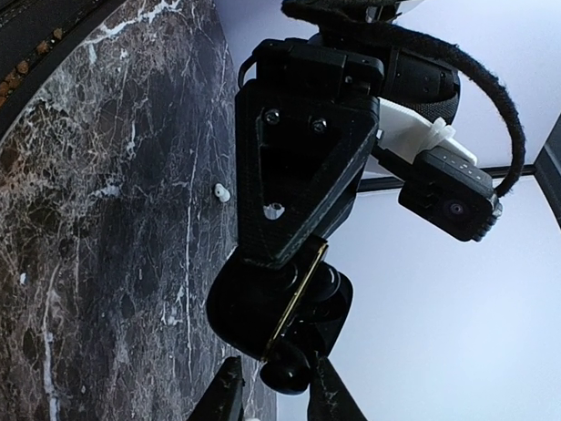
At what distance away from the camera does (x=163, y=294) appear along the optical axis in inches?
9.35

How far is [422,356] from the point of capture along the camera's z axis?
0.649 metres

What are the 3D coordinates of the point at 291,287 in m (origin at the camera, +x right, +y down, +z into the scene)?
(0.004, 0.026, 0.102)

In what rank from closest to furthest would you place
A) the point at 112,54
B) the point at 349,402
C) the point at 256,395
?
the point at 349,402
the point at 112,54
the point at 256,395

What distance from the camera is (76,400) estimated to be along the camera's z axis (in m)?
0.120

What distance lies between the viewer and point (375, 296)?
2.486ft

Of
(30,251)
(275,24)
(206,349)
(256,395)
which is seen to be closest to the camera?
(30,251)

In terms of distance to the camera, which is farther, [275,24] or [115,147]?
[275,24]

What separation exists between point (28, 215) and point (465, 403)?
0.851 metres

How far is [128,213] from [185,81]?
188 mm

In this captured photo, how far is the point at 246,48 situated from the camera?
56.2 centimetres

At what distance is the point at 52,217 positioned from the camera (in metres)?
0.130

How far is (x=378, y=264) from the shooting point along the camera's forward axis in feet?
2.641

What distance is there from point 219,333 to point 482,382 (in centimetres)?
79.6

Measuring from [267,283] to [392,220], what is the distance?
0.839 metres

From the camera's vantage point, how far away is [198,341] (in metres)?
0.291

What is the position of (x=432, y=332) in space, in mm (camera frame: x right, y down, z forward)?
(379, 302, 677)

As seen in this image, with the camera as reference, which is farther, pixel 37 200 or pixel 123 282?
pixel 123 282

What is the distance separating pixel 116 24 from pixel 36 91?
0.104 m

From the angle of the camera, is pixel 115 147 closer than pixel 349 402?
No

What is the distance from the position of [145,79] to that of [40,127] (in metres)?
0.130

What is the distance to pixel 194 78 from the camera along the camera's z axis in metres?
0.349

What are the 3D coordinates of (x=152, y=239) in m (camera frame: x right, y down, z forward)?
(-0.102, 0.023, 0.233)
